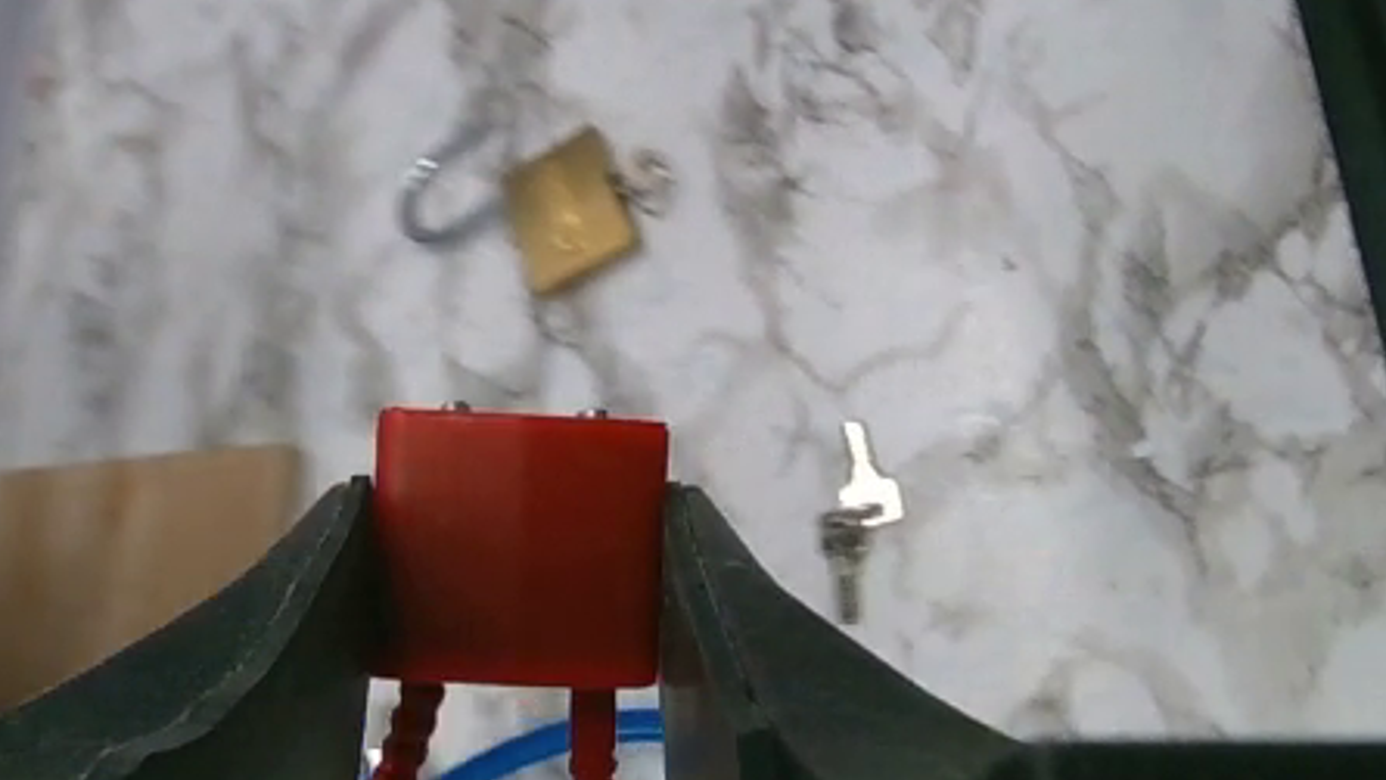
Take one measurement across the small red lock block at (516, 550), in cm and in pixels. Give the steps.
Actual span ~ 2.9 cm
Edges: (512, 682), (522, 415)
Apparent span = sqrt((522 - 512)**2 + (682 - 415)**2) = 267 px
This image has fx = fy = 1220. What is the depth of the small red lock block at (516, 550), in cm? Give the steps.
Distance from the camera = focal length * actual span / apparent span = 1220 * 2.9 / 267 = 13.3 cm
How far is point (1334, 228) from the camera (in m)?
0.393
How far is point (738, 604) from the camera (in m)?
0.103
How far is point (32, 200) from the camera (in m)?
0.774
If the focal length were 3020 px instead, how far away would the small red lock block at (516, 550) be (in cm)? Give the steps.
Distance from the camera = focal length * actual span / apparent span = 3020 * 2.9 / 267 = 32.8 cm
